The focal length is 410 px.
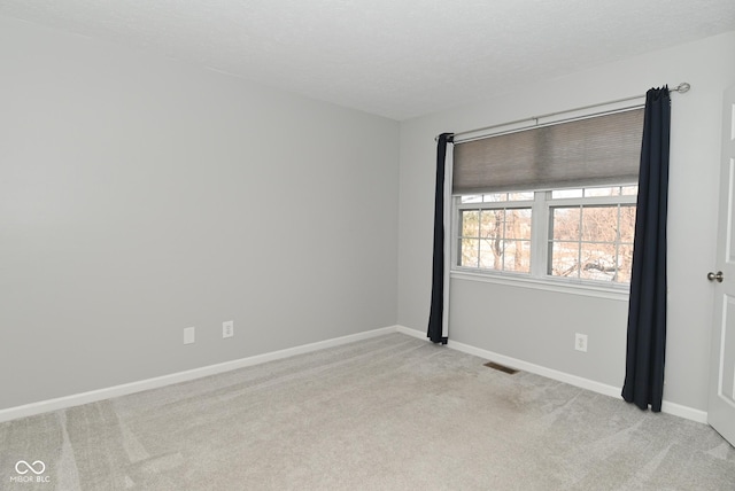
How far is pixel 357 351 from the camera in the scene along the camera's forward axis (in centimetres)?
405

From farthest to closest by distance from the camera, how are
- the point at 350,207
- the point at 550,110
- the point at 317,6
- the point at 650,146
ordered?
1. the point at 350,207
2. the point at 550,110
3. the point at 650,146
4. the point at 317,6

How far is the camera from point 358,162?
438 cm

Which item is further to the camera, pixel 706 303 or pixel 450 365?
pixel 450 365

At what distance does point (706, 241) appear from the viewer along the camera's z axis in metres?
2.67

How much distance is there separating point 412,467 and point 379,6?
2521 millimetres

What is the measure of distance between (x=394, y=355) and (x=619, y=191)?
2363 mm

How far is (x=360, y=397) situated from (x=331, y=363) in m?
0.77

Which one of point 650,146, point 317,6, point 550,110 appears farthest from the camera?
point 550,110

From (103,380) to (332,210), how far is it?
93.0 inches

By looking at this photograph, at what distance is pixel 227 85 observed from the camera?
341cm

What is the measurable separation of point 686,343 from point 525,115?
2124mm

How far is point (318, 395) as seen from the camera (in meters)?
3.02

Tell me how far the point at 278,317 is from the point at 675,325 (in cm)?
309

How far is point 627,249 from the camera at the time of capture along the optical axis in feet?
10.3

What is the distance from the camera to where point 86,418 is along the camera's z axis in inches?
103

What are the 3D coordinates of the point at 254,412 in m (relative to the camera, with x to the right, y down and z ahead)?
(-0.75, 1.11, 2.73)

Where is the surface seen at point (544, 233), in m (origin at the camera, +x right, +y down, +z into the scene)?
(1.54, -0.10, 3.59)

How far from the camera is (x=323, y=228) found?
412 centimetres

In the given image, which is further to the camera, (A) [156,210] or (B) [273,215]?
(B) [273,215]

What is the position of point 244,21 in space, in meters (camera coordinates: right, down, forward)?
(-0.75, -1.37, 2.52)

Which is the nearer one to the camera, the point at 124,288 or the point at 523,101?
the point at 124,288

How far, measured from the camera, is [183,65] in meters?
3.18
